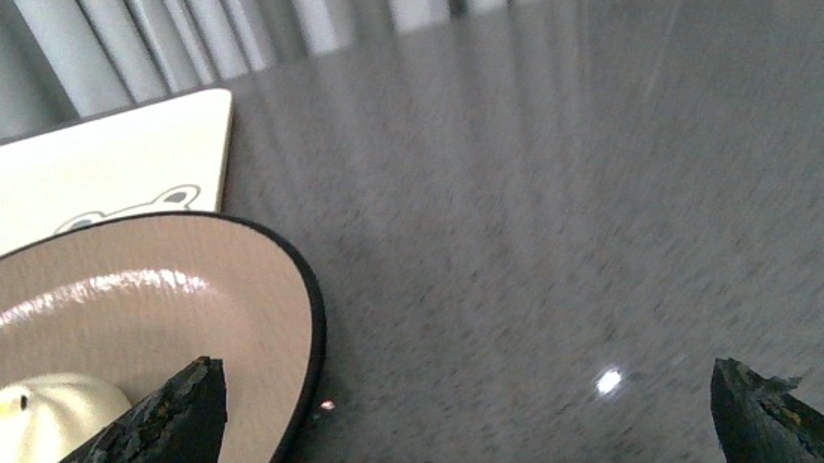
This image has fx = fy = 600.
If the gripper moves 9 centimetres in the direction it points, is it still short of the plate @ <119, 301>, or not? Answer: Yes.
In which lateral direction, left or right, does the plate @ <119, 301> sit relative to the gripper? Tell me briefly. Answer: Left!
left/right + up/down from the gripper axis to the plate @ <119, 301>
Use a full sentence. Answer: It's 14.4 centimetres left and 9.4 centimetres down in the gripper's frame.
